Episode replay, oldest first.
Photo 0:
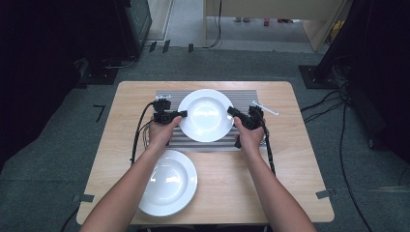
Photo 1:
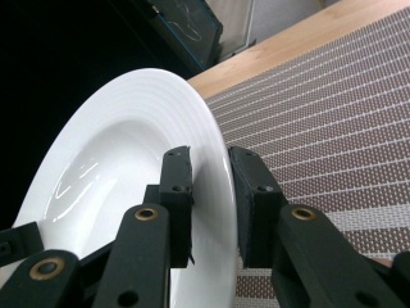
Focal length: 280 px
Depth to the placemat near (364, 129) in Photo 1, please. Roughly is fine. around 17 centimetres
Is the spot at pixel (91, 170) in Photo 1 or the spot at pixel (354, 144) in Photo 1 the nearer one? the spot at pixel (354, 144) in Photo 1
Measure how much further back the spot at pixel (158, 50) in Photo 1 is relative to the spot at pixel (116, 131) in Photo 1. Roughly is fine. around 113 centimetres
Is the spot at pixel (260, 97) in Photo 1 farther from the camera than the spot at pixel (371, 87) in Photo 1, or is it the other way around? the spot at pixel (260, 97) in Photo 1
